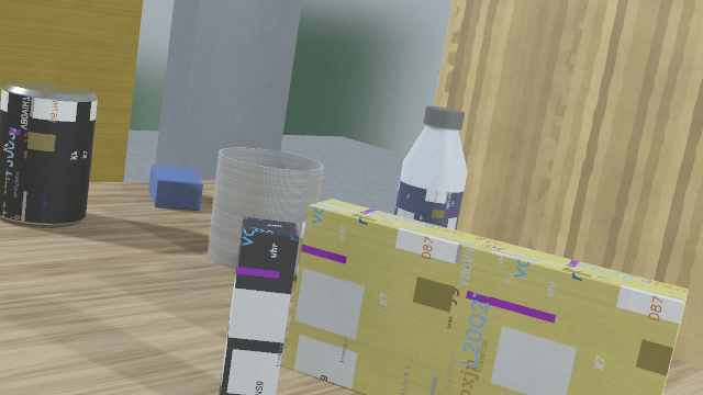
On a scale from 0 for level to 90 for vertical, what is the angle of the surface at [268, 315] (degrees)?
90 deg
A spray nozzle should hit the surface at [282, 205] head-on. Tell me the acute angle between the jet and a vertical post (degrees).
89 deg
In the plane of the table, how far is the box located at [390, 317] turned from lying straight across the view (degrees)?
25 deg
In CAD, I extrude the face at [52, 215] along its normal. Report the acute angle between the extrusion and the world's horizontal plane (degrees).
0 deg
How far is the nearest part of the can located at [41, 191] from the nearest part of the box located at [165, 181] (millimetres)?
84mm
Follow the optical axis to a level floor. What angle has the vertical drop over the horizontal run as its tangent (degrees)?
11 deg
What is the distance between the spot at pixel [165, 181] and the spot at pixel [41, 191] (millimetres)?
150mm
